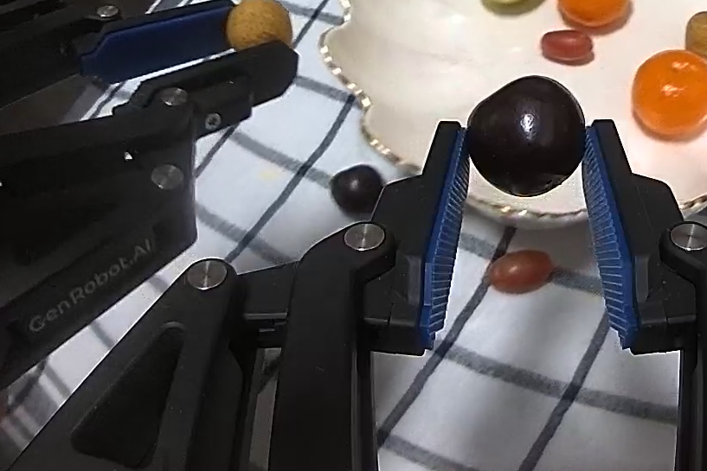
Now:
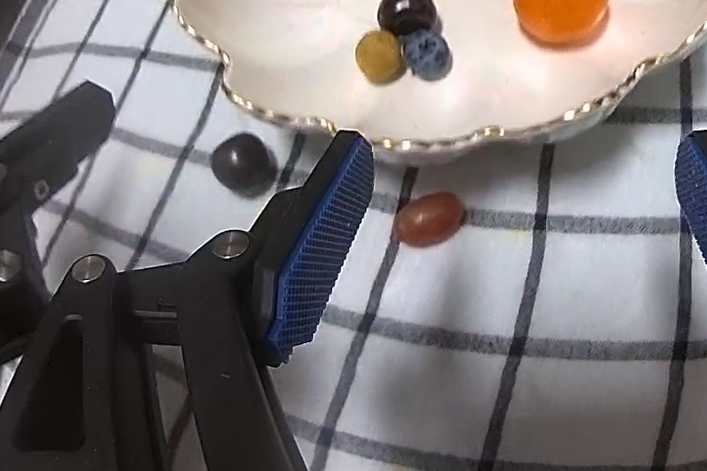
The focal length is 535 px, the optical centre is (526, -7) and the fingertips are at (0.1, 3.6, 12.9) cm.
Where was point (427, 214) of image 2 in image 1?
[519, 266]
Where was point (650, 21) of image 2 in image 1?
out of view
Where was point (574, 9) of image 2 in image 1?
[684, 108]
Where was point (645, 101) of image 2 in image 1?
out of view
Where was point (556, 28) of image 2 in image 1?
[665, 122]
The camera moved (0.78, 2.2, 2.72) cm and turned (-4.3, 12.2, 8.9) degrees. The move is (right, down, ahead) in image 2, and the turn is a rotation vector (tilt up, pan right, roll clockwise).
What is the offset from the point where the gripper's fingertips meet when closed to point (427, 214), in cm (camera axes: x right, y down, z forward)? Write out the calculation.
In image 1: (519, 266)
Lens distortion: too large to triangulate
Depth by eye ≈ 19.7 cm
Right of the camera ≈ -3.9 cm
Down from the camera ≈ 8.8 cm
Offset = (right, down, depth) - fingertips = (-3.9, 8.8, 19.7) - (0.1, 3.6, 12.9) = (-4.0, 5.2, 6.8) cm
Would closing now pinch that exact spot? no
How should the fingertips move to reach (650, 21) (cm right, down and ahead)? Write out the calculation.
In image 1: out of view, so can't triangulate
Depth by eye ≈ 25.1 cm
Right of the camera = (x - centre x) * depth / focal length = (650 - 526) * 25.1 / 535 = 5.8 cm
Down from the camera = (y - centre y) * depth / focal length = (21 - (-7)) * 25.1 / 535 = 1.3 cm
Offset = (right, down, depth) - fingertips = (5.8, 1.3, 25.1) - (0.1, 3.6, 12.9) = (5.7, -2.3, 12.2) cm
Would closing now pinch that exact spot? no
